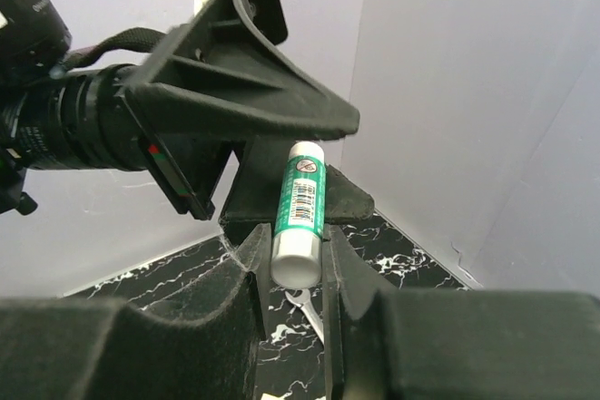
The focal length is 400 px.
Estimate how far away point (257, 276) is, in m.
0.091
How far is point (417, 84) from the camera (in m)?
0.747
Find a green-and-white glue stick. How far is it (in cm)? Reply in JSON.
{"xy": [308, 151], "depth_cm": 17.6}
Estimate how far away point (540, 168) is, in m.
0.610
